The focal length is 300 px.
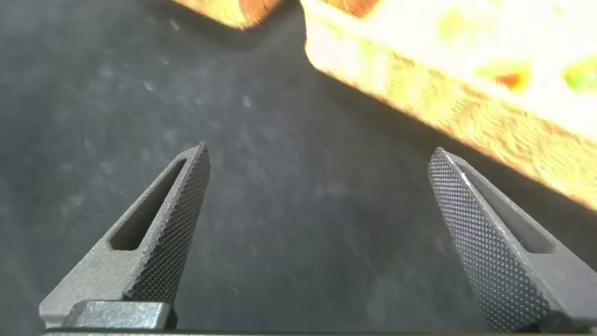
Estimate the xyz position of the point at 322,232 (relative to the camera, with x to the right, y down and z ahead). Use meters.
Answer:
(0.020, 0.048, 0.237)

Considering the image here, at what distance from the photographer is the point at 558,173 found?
0.711 ft

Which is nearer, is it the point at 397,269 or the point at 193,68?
the point at 397,269

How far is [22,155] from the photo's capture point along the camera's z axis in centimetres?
30.5

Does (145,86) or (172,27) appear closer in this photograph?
(145,86)

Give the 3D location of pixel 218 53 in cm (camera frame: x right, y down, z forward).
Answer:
(-8.5, -12.9, 33.1)

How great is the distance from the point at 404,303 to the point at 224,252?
139mm

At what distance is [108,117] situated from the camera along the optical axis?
0.313 m

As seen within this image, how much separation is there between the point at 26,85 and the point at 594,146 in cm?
52.8

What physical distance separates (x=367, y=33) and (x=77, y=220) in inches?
11.50

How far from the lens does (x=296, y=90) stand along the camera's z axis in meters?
0.297

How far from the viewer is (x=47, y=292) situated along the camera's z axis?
242 mm

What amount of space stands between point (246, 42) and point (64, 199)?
0.238 metres

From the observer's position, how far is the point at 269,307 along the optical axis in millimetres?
220

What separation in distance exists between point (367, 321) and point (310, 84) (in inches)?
8.38

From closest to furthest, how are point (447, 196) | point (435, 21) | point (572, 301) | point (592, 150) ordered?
point (572, 301)
point (447, 196)
point (592, 150)
point (435, 21)

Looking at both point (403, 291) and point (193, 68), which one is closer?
point (403, 291)

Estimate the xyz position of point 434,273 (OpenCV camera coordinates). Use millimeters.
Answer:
(99, 74, 217)

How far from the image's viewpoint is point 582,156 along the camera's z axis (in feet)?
0.637

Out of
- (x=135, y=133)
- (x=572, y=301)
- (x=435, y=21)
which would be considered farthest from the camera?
(x=135, y=133)

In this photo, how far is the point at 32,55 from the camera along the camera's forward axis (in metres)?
0.368

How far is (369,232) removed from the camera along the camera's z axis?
9.17 inches

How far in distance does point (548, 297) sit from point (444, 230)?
6.72 inches
